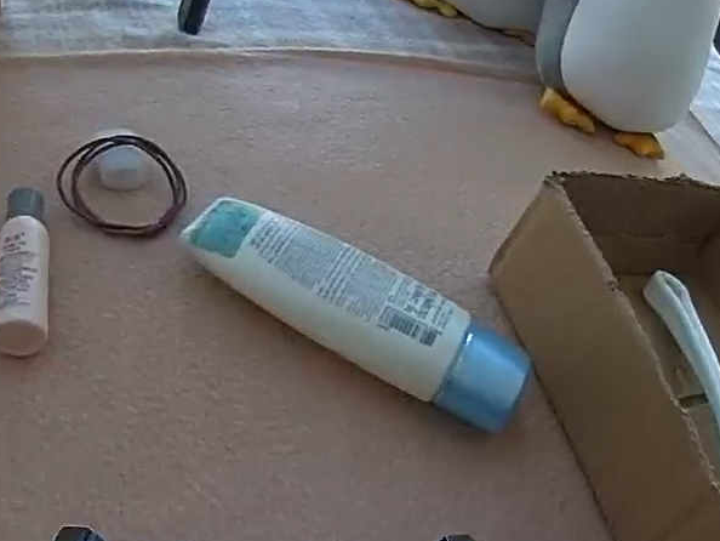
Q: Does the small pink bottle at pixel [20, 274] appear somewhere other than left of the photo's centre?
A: no
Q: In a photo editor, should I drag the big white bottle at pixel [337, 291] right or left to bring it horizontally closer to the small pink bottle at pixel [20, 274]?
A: left
